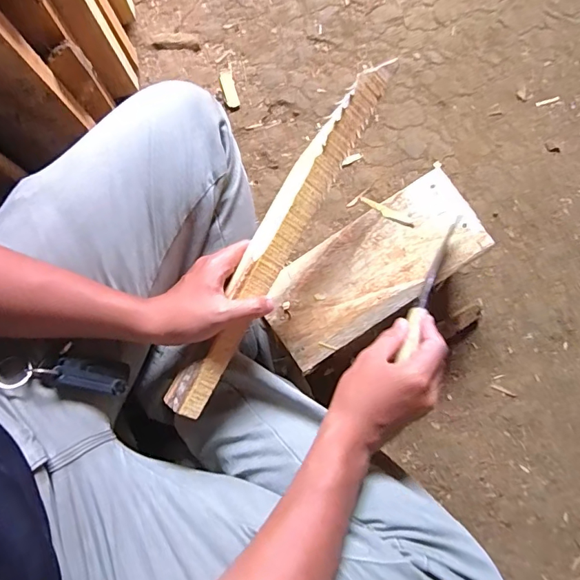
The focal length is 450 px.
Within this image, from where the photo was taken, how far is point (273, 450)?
1.544ft

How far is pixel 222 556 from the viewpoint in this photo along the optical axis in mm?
395

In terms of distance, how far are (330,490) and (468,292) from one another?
1.319 ft

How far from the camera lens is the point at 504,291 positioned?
67.9cm

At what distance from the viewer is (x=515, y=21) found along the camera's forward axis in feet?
2.408

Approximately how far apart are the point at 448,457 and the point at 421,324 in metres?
0.275

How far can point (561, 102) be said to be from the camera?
721 mm

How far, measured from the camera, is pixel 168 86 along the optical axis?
1.586 ft

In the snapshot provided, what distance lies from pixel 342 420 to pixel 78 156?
0.365 m

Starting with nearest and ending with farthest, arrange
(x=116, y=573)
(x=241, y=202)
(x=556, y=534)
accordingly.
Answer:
(x=116, y=573) → (x=241, y=202) → (x=556, y=534)

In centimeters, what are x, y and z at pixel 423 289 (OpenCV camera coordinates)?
(15.5, -0.2, 54.4)

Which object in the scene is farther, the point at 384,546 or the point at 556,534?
the point at 556,534

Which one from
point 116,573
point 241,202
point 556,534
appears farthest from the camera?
point 556,534

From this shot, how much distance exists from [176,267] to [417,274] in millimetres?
279

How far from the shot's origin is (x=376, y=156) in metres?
0.699

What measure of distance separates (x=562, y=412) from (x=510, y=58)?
1.770ft

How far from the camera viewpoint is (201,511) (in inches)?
16.41

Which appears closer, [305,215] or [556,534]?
[305,215]

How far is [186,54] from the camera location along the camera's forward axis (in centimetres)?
72.5

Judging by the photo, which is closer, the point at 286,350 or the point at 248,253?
the point at 248,253

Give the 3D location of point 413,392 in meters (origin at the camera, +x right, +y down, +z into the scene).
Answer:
(0.108, 0.090, 0.414)

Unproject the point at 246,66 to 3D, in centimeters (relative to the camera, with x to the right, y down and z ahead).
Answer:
(-7.2, -37.0, 72.3)

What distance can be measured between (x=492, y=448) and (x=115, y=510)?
1.634 ft
